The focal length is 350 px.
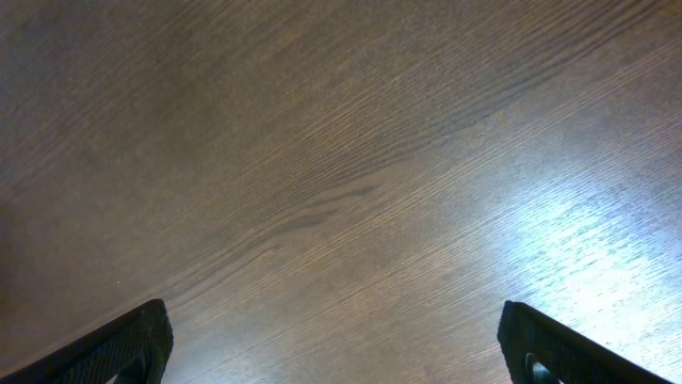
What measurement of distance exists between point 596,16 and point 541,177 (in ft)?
0.401

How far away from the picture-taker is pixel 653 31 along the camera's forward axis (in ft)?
0.817

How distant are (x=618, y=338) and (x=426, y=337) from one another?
16.5 centimetres

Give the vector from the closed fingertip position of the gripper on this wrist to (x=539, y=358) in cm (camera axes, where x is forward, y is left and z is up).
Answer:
(-1.7, -4.6, -0.3)

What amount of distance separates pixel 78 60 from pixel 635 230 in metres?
0.484

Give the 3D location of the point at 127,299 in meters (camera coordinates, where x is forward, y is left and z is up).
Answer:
(0.334, 0.205, -0.106)

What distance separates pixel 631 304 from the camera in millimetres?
293

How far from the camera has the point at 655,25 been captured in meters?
0.248

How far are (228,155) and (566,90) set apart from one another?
274 millimetres

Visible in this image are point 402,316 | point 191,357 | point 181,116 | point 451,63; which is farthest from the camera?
point 191,357

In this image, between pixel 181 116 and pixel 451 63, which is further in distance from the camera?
pixel 181 116

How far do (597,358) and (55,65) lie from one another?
1.286ft

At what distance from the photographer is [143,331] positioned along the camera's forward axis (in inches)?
3.20

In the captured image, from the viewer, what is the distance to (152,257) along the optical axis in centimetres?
32.2

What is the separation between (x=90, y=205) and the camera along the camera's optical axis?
1.037 ft

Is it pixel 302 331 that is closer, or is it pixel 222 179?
pixel 222 179

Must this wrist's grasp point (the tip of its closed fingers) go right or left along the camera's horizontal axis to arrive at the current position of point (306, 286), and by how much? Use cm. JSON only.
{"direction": "left", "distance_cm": 2.9}

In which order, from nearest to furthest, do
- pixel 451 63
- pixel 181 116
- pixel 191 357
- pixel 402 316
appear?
pixel 451 63 → pixel 181 116 → pixel 402 316 → pixel 191 357

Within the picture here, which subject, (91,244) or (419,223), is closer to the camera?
(419,223)

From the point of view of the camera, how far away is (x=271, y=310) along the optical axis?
323 millimetres

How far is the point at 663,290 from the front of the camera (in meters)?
0.288

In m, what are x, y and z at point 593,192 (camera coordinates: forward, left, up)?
(0.276, -0.206, -0.001)

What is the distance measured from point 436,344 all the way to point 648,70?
10.86 inches

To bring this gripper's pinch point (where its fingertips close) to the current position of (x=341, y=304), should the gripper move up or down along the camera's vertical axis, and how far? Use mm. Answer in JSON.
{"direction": "down", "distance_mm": 69}

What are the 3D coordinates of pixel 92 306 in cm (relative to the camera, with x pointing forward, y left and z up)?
(33.9, 24.3, -11.5)

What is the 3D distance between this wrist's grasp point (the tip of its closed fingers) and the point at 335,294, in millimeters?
227

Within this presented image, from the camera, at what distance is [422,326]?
0.313 metres
